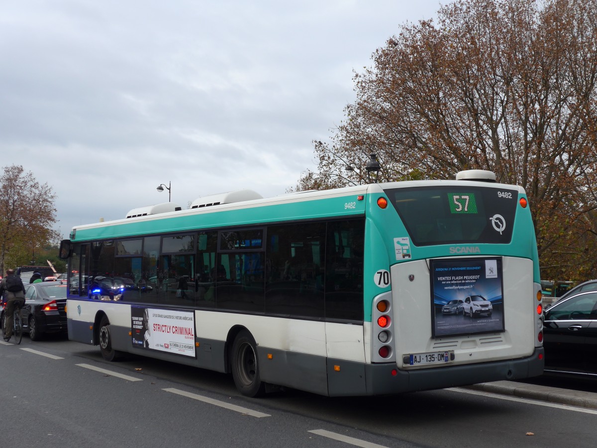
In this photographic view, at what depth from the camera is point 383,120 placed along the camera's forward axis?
26344 mm

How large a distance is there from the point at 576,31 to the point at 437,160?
6.75m

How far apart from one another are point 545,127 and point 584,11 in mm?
4331

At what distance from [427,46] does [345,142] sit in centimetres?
498

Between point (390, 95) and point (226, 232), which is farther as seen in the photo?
point (390, 95)

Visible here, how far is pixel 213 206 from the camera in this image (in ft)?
32.2

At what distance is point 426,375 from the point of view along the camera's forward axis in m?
6.82

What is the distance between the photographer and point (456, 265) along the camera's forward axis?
7.14 metres

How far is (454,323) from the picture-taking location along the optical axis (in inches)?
279

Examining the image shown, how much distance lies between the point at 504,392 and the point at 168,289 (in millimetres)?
5322

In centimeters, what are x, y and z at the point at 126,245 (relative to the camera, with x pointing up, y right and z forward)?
(-40, -316, 1223)

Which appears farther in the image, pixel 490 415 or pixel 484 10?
pixel 484 10

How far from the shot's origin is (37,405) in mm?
8438

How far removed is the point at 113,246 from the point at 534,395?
8030 millimetres

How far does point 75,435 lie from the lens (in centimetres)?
680

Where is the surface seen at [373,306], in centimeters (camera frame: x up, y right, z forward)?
(-83, 75, 670)

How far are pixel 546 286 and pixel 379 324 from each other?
28.4 meters

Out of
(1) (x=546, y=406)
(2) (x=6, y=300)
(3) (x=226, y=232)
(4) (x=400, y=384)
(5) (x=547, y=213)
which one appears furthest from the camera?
(5) (x=547, y=213)

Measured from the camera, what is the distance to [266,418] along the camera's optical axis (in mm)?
7496

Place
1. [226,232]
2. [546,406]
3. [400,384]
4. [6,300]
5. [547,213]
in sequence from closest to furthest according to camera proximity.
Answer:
1. [400,384]
2. [546,406]
3. [226,232]
4. [6,300]
5. [547,213]

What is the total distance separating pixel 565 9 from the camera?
24.0 metres

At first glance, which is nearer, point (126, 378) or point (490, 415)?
point (490, 415)

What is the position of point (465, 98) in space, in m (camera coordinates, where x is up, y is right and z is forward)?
(4.73, 6.30, 25.08)
